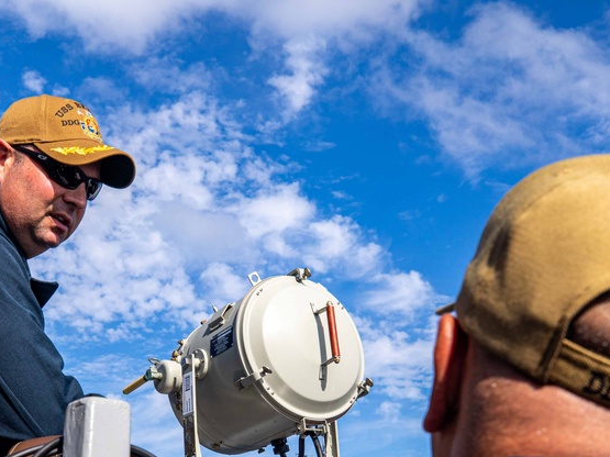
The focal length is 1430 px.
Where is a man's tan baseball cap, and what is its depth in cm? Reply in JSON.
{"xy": [65, 135], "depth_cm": 247.2}
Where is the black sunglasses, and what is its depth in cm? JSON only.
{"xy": [64, 173], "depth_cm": 248.1}
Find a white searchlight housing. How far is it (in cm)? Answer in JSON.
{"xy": [265, 385], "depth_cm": 343.2}
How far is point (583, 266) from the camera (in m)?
1.300
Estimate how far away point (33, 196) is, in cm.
246.8
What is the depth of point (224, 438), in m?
3.666
